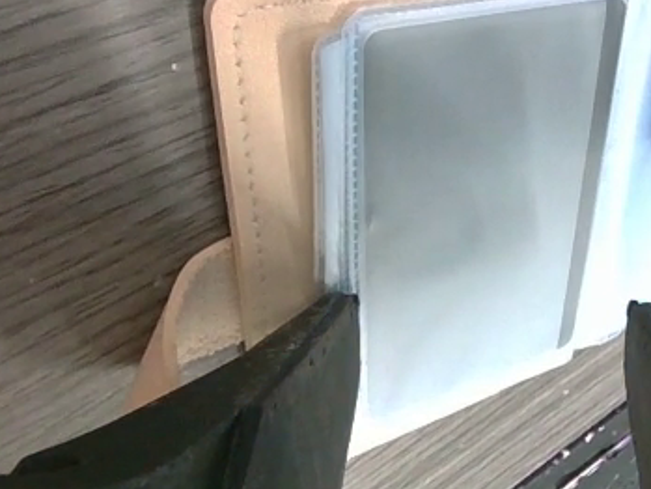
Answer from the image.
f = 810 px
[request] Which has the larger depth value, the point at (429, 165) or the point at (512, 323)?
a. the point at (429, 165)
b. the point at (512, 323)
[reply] b.
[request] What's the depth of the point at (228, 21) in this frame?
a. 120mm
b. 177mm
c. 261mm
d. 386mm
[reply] a.
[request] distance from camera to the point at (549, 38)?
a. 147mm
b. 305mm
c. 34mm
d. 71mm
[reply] a.
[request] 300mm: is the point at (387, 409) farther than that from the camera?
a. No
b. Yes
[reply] a.
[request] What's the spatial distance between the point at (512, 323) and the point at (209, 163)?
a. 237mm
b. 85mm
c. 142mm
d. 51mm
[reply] b.
